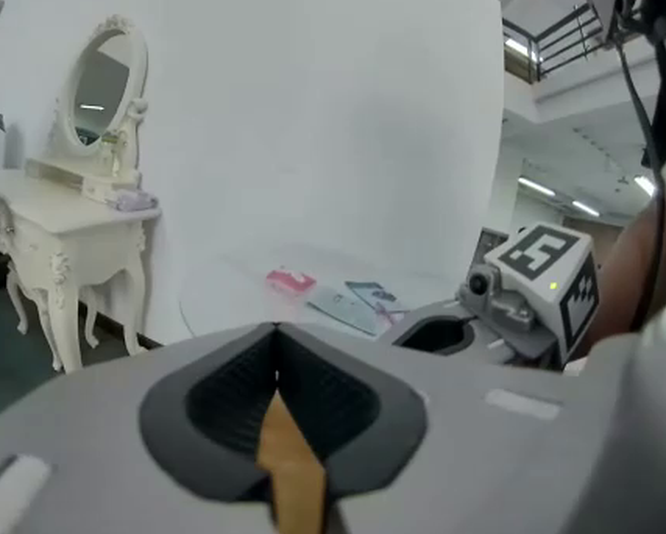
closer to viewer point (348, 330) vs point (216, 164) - Point (348, 330).
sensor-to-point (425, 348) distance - 21 centimeters.
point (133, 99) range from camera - 55 centimeters.
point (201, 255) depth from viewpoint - 83 centimeters.
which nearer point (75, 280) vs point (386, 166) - Point (75, 280).
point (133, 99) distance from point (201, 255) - 71 centimeters.
